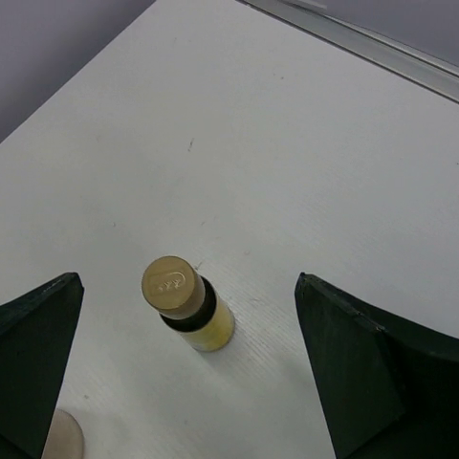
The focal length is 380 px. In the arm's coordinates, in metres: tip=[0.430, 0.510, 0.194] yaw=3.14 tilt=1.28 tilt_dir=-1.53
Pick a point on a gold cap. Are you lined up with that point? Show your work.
Gold cap: pixel (173, 287)
Spot straight below the gripper: (206, 311)
Error right in the picture ≈ -0.012 m
Error up in the picture ≈ 0.007 m
Picture right, in the arm's axes = (cos(yaw), sin(yaw)) = (cos(3.14), sin(3.14)) = (-1.000, 0.002)
Picture up, in the arm's axes = (-sin(yaw), cos(yaw)) = (-0.002, -1.000)
Move = error right × picture right + error up × picture up = -0.012 × (-1.000, 0.002) + 0.007 × (-0.002, -1.000) = (0.012, -0.007) m
Target = tip + move = (0.430, 0.510) + (0.012, -0.007) = (0.442, 0.503) m
Distance to move = √(0.012² + (-0.007)²) = 0.014 m
Lined up (within 0.02 m)? 0.014 < 0.02, so yes
